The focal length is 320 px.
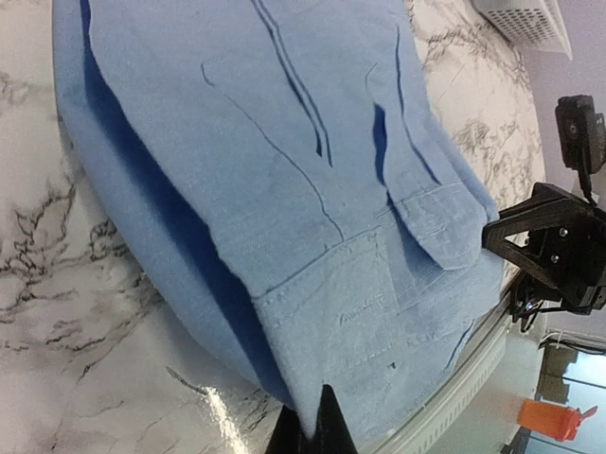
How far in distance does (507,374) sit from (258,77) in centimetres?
57.4

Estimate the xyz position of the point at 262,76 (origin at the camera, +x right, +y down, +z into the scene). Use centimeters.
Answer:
(-2.5, -8.6, 15.9)

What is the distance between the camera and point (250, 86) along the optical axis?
15.5cm

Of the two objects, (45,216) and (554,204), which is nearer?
(45,216)

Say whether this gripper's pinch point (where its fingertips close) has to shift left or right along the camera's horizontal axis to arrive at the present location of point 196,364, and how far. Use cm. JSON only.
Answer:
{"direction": "left", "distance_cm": 5.9}

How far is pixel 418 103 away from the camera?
224 millimetres

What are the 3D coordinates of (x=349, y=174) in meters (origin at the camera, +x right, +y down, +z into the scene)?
(0.024, -0.034, 0.184)

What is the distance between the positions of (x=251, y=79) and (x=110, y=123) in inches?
3.04

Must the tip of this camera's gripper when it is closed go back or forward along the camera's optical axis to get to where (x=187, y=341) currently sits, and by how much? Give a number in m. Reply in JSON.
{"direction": "forward", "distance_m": 0.052}

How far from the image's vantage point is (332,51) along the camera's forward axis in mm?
183

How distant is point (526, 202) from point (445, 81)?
153 mm

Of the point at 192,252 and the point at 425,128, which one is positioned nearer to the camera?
the point at 192,252

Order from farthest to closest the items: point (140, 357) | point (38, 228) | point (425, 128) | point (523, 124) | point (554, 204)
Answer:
point (523, 124) → point (425, 128) → point (554, 204) → point (140, 357) → point (38, 228)

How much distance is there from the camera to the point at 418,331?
0.619 ft

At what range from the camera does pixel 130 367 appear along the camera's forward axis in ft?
0.419

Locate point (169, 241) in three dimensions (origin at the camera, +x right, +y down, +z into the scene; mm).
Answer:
(-57, 3, 123)

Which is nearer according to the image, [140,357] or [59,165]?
[59,165]

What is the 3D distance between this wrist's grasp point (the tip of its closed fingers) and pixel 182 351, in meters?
0.082

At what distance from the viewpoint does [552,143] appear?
0.499 meters

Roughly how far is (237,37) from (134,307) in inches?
5.86

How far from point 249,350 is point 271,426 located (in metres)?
0.085

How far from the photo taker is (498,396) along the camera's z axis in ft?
1.427

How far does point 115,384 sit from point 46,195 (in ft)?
0.305

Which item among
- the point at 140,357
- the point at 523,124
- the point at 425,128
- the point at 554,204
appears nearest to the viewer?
the point at 140,357

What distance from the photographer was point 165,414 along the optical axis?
13.7cm

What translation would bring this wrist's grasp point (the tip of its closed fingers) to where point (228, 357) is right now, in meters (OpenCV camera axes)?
(-0.036, 0.001, 0.035)

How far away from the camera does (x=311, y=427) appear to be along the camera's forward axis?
0.223 feet
